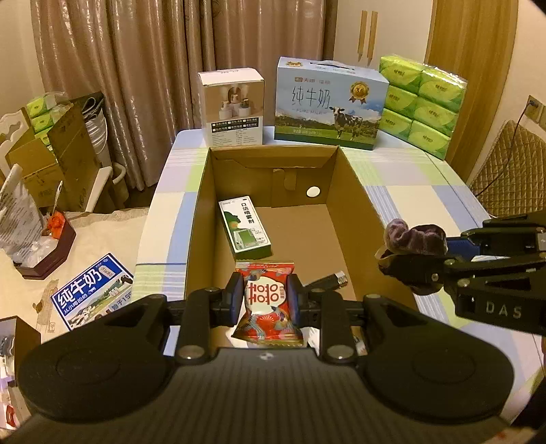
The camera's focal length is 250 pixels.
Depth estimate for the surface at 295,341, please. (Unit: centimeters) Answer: around 12.4 cm
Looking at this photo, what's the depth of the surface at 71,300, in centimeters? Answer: around 46.5 cm
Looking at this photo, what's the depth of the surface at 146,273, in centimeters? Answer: around 36.7 cm
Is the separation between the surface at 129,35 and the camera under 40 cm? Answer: no
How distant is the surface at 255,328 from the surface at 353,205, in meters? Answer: around 0.269 m
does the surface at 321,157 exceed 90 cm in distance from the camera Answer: no
